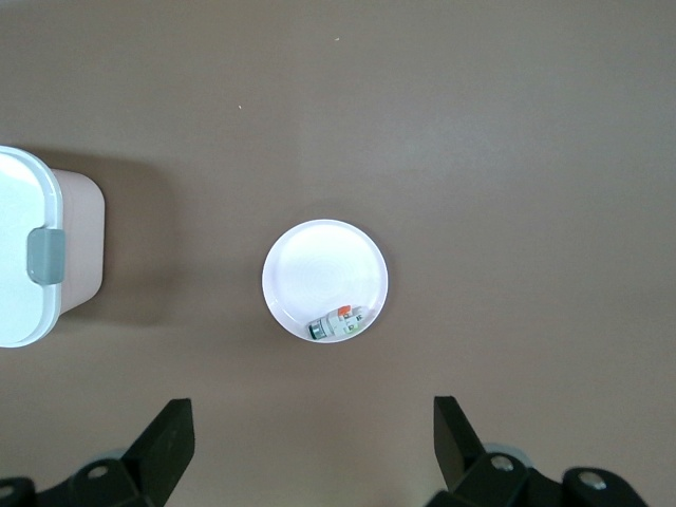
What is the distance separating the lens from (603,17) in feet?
1.820

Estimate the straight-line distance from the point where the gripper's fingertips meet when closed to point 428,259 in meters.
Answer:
0.468

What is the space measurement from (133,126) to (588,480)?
0.663m

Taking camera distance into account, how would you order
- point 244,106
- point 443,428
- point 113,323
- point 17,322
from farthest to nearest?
point 113,323
point 244,106
point 17,322
point 443,428

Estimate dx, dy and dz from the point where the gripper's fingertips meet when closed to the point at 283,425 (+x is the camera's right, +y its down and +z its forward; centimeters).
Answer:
(-8.0, 21.1, 48.6)

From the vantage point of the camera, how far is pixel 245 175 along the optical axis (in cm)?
60.0

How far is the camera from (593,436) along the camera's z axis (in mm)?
635

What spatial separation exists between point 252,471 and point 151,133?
1.812 feet

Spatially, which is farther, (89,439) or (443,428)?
(89,439)

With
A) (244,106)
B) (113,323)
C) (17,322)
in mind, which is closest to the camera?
(17,322)

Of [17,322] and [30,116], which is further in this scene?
[30,116]

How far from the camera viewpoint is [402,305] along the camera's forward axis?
61.7 cm

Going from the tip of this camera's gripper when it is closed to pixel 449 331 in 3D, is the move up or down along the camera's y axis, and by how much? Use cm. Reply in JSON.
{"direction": "down", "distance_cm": 5.6}

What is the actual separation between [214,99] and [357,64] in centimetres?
21.0

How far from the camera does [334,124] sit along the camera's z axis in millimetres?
586

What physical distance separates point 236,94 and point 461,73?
12.62 inches

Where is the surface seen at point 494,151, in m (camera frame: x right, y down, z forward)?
(0.221, -0.148, 0.583)

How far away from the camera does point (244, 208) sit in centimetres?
60.6

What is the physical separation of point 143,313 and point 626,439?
2.561 ft

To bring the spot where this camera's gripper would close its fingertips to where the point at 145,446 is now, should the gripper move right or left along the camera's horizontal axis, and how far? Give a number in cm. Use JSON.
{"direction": "left", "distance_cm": 4.5}

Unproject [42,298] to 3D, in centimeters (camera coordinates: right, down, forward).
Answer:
(-34.8, 5.1, 47.3)

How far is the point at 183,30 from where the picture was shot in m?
0.576

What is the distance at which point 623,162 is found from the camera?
22.78 inches

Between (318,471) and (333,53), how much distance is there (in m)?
0.642

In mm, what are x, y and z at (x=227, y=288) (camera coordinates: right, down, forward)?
(-172, 51, 623)

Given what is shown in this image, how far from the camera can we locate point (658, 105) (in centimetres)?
56.7

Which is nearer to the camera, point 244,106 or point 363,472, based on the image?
point 244,106
